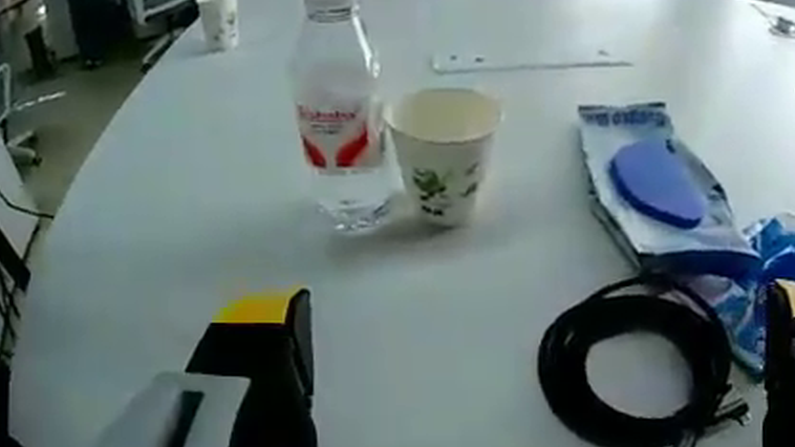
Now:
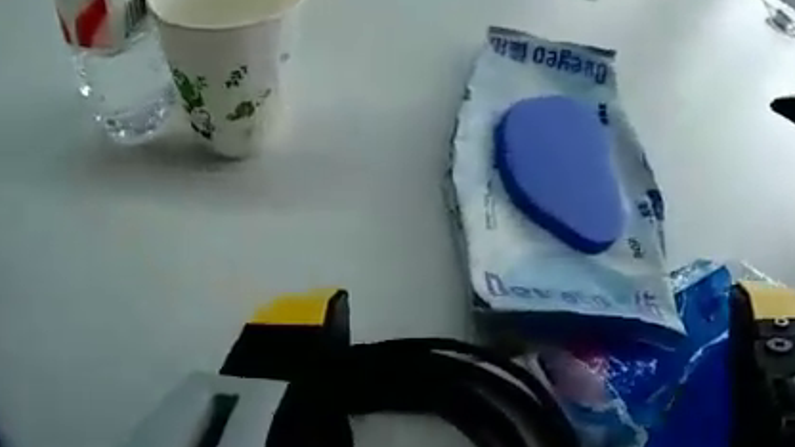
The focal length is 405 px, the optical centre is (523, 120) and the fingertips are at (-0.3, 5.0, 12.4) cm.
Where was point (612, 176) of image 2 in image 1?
[689, 182]
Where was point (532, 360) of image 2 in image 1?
[680, 286]
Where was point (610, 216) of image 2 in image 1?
[695, 206]
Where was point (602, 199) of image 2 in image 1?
[687, 197]
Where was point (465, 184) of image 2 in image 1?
[608, 204]
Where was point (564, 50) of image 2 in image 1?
[632, 110]
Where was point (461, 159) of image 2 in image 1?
[600, 192]
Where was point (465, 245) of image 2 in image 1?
[623, 236]
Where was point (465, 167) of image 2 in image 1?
[604, 195]
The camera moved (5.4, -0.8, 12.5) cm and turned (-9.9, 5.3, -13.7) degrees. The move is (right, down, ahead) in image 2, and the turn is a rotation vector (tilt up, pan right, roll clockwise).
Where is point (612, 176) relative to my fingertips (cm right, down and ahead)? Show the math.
In image 1: (689, 182)
Lens distortion: too large to triangulate
Depth ≈ 23.4 cm
Right of the camera = (x - centre x) · depth / focal length = (612 - 523) · 23.4 / 405 = 5.1 cm
Down from the camera = (y - centre y) · depth / focal length = (176 - 120) · 23.4 / 405 = 3.2 cm
Offset = (right, down, depth) - fingertips = (5.1, 3.2, 23.4) - (-0.3, 5.0, 12.4) = (5.4, -1.8, 11.0) cm
Is that point where the fingertips would close? no
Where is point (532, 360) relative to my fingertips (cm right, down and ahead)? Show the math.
In image 1: (680, 286)
Lens distortion: noticeable, but triangulation still works here
With the camera's turn undone = (680, 286) rotated by (9.9, -5.3, 13.7) degrees = (599, 231)
Shift in y = 231 - 360 = -129 px
Pixels from centre = 231 - 120 = 111 px
Depth = (focal length · move down - pixels from centre · move ahead) / shift = (405 · (-0.8) - 111 · 12.5) / (-129) = (-324 - 1387.5) / (-129) = -1711.5 / (-129) = 13.3 cm
Right of the camera ≈ 0.3 cm
Down from the camera ≈ 9.0 cm
Offset = (right, down, depth) - fingertips = (0.3, 9.0, 13.3) - (-0.3, 5.0, 12.4) = (0.6, 4.0, 0.9) cm
Is that point where the fingertips would close? no
